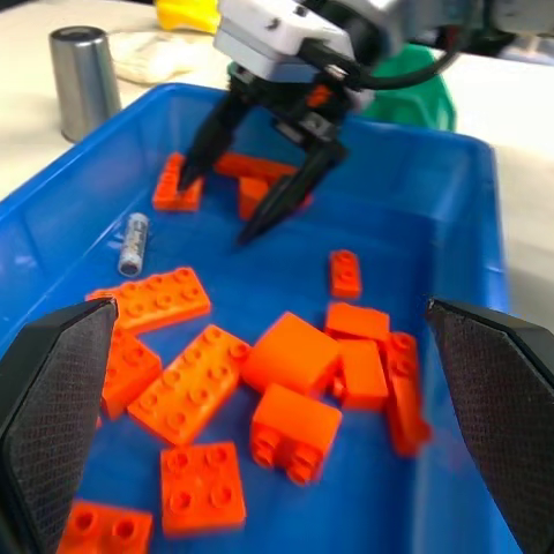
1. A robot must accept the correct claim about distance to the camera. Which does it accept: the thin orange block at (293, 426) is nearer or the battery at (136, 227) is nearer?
the thin orange block is nearer
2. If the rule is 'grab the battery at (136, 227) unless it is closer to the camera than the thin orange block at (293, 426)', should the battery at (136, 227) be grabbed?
yes
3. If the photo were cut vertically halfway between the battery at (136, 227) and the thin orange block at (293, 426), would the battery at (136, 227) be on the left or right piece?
left
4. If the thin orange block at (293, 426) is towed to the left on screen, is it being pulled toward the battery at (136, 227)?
yes
